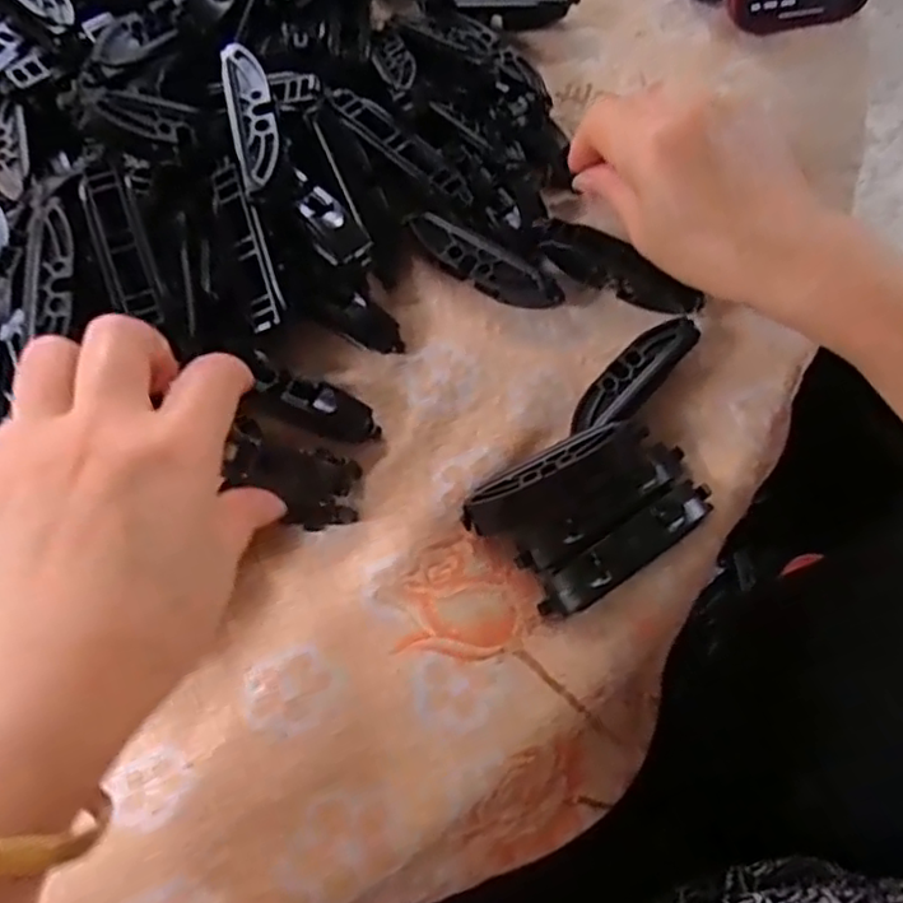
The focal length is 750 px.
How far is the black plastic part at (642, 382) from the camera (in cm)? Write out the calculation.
Edge pixels: (686, 316), (582, 432)
Actual size ≈ 6.7 cm
Size in pixels = √((686 - 582)² + (432 - 316)²) = 156 px
Distance from the camera = focal length × actual size / size in pixels = 750 × 6.7 / 156 = 32.2 cm
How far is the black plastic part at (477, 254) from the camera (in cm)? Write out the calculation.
Edge pixels: (407, 220), (560, 304)
Actual size ≈ 8.0 cm
Size in pixels = √((560 - 407)² + (304 - 220)²) = 175 px
Distance from the camera = focal length × actual size / size in pixels = 750 × 8.0 / 175 = 34.3 cm
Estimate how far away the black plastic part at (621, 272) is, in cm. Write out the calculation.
Edge pixels: (539, 233), (703, 303)
Actual size ≈ 8.1 cm
Size in pixels = √((703 - 539)² + (303 - 233)²) = 178 px
Distance from the camera = focal length × actual size / size in pixels = 750 × 8.1 / 178 = 34.1 cm
